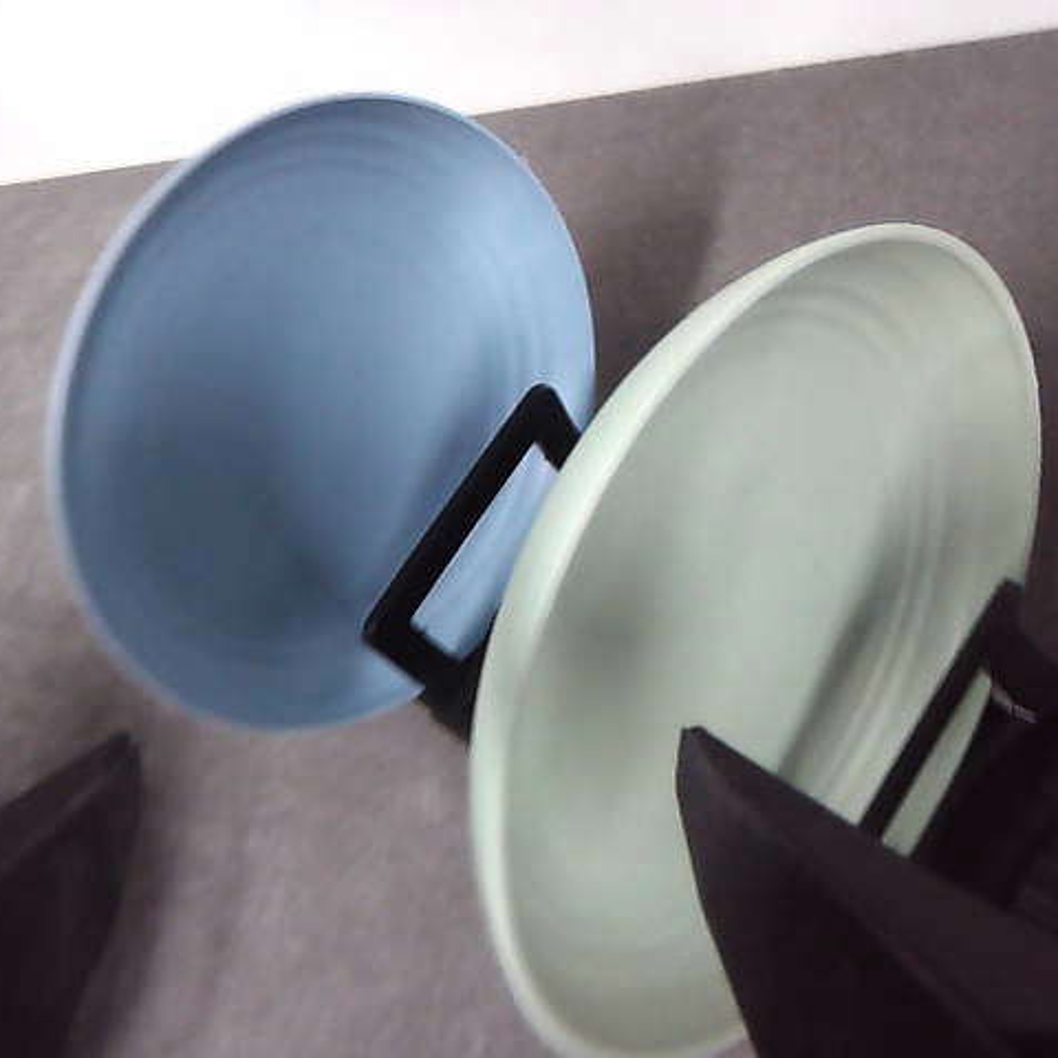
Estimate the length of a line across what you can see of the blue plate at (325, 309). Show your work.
Real size ≈ 19.3 cm
Edge pixels: (135, 674), (474, 124)
Size in pixels = √((474 - 135)² + (674 - 124)²) = 646 px
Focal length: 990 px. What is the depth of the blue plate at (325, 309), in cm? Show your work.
Depth = focal length · real size / size in pixels = 990 · 19.3 / 646 = 29.6 cm
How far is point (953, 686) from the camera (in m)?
0.251
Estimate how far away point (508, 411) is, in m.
0.364
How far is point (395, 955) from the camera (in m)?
0.349
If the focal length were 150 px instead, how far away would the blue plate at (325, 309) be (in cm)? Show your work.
Depth = focal length · real size / size in pixels = 150 · 19.3 / 646 = 4.5 cm
